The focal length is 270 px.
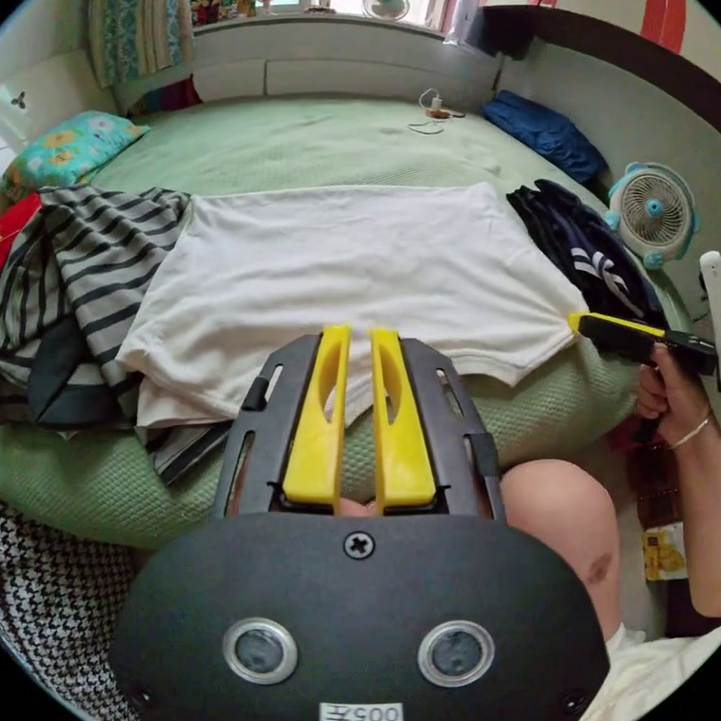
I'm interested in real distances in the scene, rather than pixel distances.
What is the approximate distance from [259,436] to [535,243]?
507 mm

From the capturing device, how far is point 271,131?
1.766 ft

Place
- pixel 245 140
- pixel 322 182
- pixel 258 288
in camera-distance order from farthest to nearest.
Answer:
pixel 245 140 > pixel 322 182 > pixel 258 288

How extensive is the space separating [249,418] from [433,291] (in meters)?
0.264

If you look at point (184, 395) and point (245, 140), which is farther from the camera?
point (245, 140)

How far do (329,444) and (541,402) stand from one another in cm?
28.0

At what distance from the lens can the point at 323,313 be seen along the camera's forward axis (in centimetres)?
26.2

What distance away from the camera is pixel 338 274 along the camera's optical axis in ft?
0.954

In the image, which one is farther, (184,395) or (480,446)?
(184,395)

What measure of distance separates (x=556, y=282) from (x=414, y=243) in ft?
0.699

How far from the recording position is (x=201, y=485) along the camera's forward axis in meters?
0.204

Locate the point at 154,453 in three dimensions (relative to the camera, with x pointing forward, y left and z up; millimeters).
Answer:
(200, 194, -90)

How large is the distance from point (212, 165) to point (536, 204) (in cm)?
65.2

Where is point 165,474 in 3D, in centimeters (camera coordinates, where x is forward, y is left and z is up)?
(19.3, 17.7, -10.6)

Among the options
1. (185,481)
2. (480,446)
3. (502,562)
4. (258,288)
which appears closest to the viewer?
(502,562)

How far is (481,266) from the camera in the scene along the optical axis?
32.0cm

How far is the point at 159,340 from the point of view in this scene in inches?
8.29

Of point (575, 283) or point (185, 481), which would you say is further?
point (575, 283)

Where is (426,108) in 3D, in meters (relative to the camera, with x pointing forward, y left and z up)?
(0.786, -0.276, 1.046)

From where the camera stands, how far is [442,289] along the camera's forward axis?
0.296m

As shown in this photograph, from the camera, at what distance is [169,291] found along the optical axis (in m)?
0.234

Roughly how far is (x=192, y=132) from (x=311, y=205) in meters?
0.720

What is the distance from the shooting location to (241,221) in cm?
31.4
